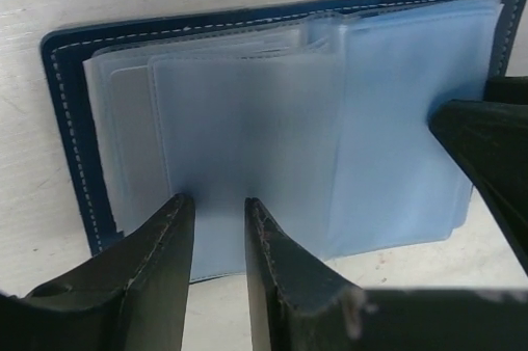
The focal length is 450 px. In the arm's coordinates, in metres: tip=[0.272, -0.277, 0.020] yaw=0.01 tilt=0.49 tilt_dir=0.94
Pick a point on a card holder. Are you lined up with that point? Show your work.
Card holder: at (389, 180)
Spot straight below the gripper: (211, 193)
Gap right in the picture ≈ 0.070 m
Gap up in the picture ≈ -0.006 m, ignoring height (the point only appears above the landing spot because of the viewpoint)
Picture right, in the arm's axes = (cos(yaw), sin(yaw)) = (cos(0.01), sin(0.01)) = (1.000, 0.010)
Picture up, in the arm's axes = (-sin(yaw), cos(yaw)) = (-0.010, 1.000)
Move = gap right * picture right + gap up * picture up = 0.070 * (1.000, 0.010) + (-0.006) * (-0.010, 1.000) = (0.070, -0.005) m
Target = tip + move = (0.272, -0.277) + (0.070, -0.005) = (0.342, -0.282) m
Length of the move = sqrt(0.070^2 + (-0.005)^2) = 0.070 m
Lined up (within 0.02 m)? 0.070 >= 0.02, so no
